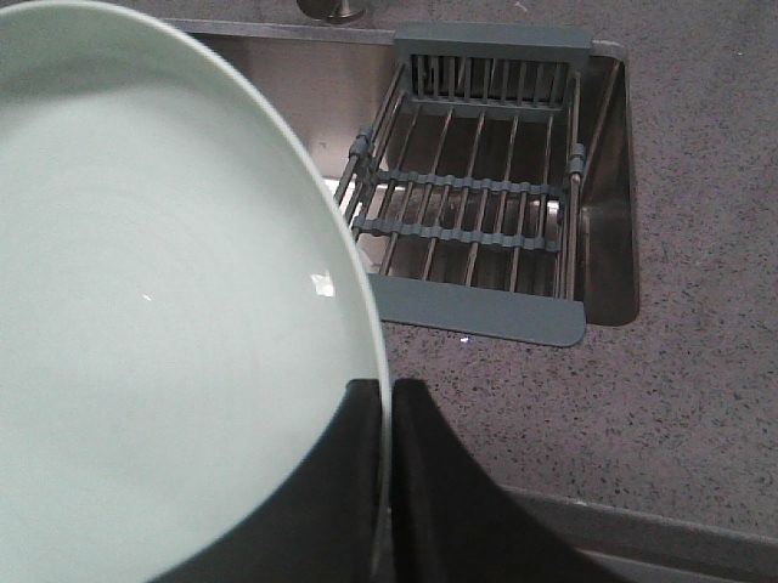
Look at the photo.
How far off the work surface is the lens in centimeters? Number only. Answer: 29.3
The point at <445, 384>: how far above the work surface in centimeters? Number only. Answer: 0.0
